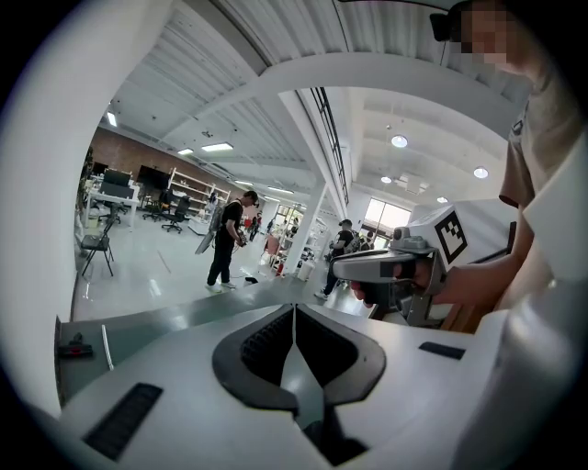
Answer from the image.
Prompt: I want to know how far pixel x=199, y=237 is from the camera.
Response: 4.19 m

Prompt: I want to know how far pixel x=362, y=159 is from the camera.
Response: 6.28 m

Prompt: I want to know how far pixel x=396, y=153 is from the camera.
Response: 4.71 m

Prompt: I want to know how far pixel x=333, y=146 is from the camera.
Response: 3.32 m

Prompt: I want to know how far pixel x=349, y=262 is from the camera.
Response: 0.18 m

